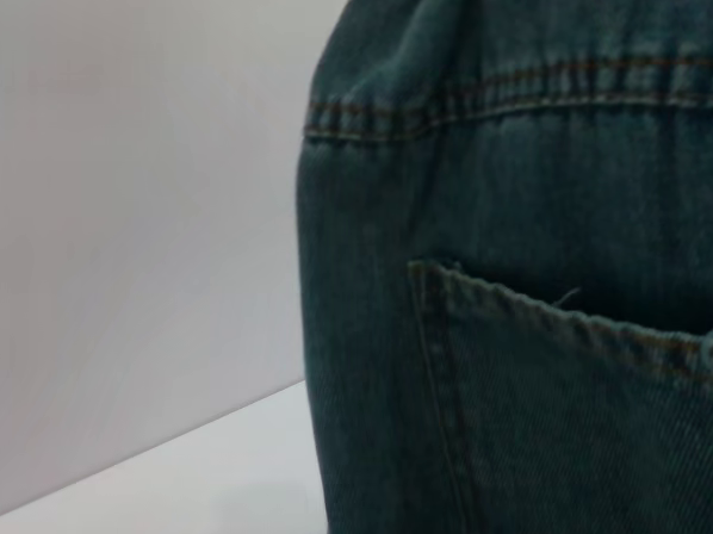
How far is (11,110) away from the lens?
29.7 centimetres

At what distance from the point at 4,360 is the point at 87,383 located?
0.04 metres

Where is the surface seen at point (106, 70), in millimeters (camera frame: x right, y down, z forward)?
(-110, -86, 322)

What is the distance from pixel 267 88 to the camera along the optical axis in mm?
392

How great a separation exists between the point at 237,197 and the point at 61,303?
0.11m

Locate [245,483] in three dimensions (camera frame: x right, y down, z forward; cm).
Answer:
(-5.7, 11.0, 36.9)

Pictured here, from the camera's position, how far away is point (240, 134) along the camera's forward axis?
38.6cm

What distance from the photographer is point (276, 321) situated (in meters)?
0.45

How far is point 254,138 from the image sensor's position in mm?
394

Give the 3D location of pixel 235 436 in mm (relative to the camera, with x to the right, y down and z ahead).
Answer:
(-69, 97, 413)

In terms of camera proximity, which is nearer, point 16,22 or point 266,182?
point 16,22

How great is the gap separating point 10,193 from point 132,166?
57mm

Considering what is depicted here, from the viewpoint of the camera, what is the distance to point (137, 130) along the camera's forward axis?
341 millimetres

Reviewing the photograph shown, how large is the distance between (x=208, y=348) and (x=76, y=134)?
144 mm

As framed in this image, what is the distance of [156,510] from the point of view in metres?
0.35

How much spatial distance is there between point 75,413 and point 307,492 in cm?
12.0

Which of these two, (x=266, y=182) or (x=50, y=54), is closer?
(x=50, y=54)

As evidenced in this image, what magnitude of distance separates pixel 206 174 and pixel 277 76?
0.07 meters

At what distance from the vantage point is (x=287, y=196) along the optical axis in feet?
1.39

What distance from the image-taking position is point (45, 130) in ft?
1.01

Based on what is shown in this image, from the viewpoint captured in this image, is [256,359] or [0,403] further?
[256,359]
